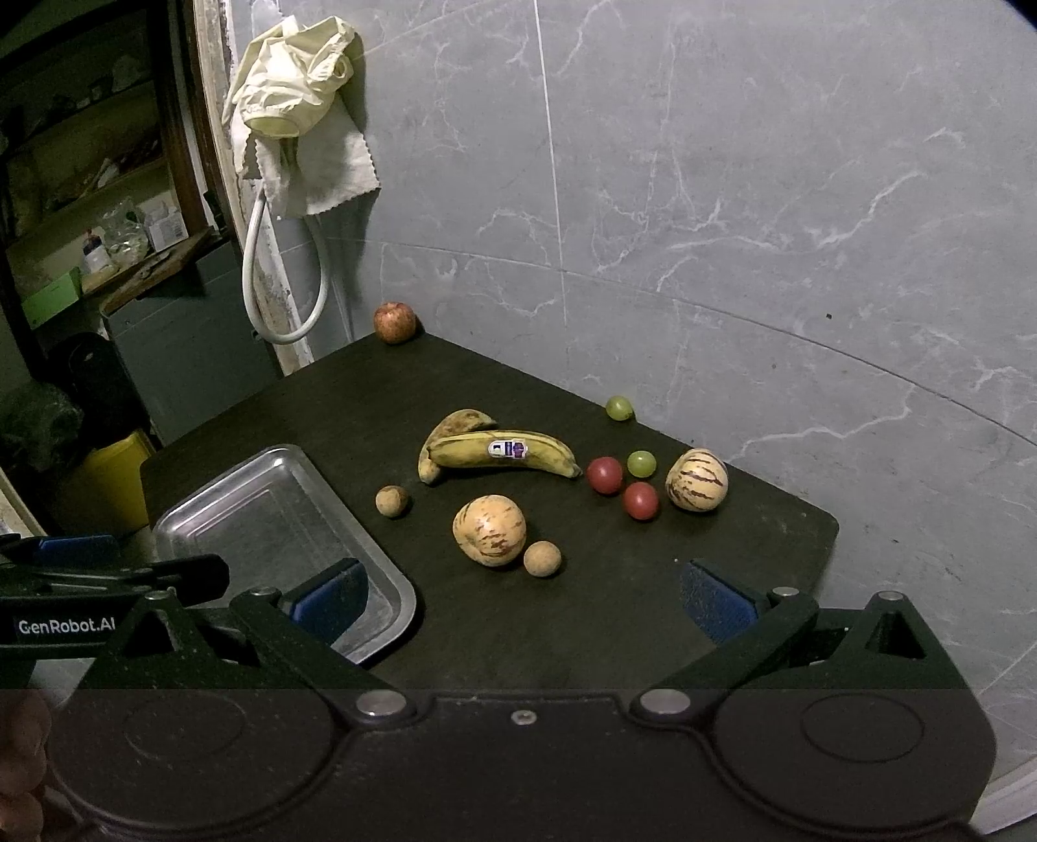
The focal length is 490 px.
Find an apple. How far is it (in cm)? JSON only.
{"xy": [394, 321], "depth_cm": 67.7}
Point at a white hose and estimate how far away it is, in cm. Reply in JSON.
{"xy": [248, 271], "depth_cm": 66.1}
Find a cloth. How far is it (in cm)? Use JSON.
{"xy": [292, 98], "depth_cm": 45.5}
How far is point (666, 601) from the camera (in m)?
0.33
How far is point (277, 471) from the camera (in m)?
0.49
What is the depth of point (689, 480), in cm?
36.9
